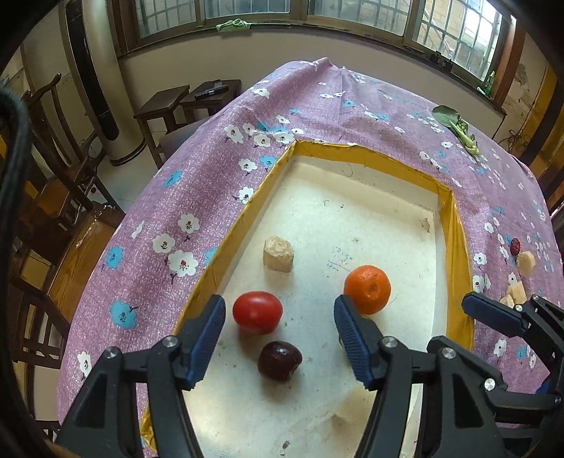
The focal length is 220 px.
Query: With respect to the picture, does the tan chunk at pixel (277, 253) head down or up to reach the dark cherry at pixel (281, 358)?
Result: down
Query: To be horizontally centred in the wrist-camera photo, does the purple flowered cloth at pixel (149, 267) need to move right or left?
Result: right
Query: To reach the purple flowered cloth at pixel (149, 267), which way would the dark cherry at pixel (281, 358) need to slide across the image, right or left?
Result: left
